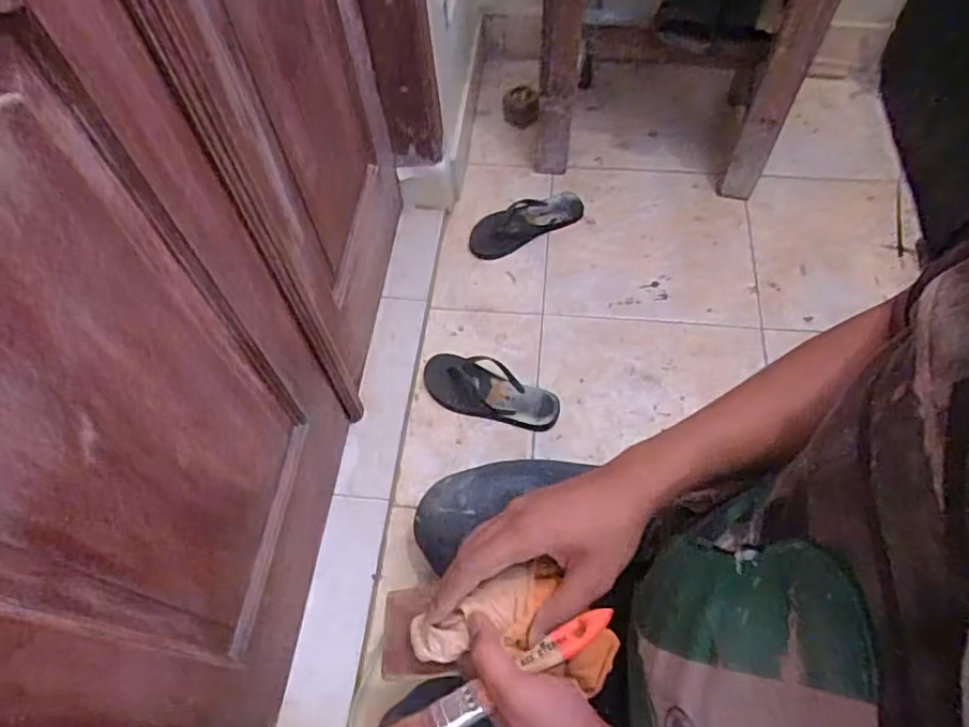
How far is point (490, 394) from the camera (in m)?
1.042
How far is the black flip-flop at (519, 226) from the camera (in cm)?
124.1
